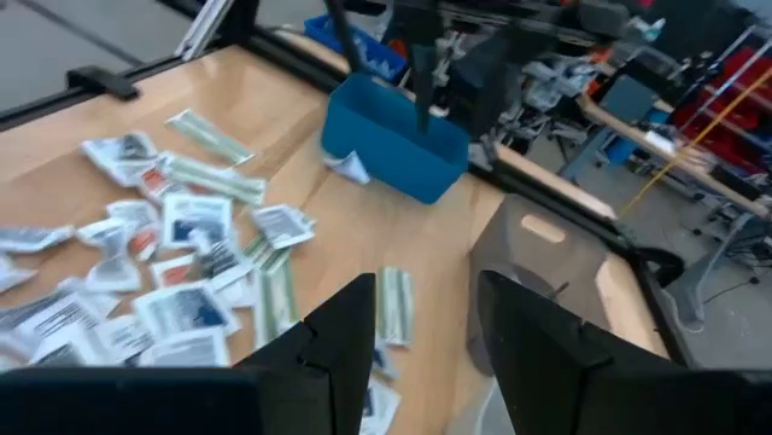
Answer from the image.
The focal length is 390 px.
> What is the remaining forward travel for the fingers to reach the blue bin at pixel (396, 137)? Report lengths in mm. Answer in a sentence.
Counting only the direction the gripper points, the blue bin at pixel (396, 137) is ahead of the jaw tips by 363 millimeters.
